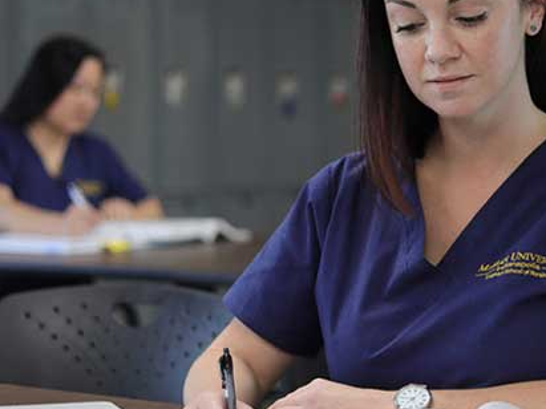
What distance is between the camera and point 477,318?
1.71 meters

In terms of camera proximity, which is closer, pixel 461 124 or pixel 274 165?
pixel 461 124

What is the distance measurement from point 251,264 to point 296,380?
887 millimetres

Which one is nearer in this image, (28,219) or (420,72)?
(420,72)

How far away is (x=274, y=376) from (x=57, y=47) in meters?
2.71

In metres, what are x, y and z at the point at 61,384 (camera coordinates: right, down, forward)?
(-0.34, 0.29, 2.24)

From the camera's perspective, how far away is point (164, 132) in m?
6.18

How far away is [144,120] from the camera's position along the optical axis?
240 inches

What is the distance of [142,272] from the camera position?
11.7 ft

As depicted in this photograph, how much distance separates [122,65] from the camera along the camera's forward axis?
5.99m

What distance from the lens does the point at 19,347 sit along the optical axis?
225 cm

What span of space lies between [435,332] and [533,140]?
0.98 ft

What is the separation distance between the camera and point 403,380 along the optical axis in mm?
1743

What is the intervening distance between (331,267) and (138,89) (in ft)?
14.0

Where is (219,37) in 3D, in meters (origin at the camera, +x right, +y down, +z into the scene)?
(-0.24, -0.77, 6.38)

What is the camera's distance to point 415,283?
1.77 metres

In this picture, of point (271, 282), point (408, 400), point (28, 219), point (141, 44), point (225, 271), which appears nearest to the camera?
point (408, 400)

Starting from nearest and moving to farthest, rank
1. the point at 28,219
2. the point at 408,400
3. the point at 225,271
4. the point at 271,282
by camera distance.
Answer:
1. the point at 408,400
2. the point at 271,282
3. the point at 225,271
4. the point at 28,219

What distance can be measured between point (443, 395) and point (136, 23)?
460 centimetres

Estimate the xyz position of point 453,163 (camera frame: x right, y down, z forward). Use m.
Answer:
(0.25, -0.06, 1.87)

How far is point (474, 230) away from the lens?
5.79ft

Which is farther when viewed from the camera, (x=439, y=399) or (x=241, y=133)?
(x=241, y=133)

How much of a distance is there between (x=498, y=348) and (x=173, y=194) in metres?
4.59
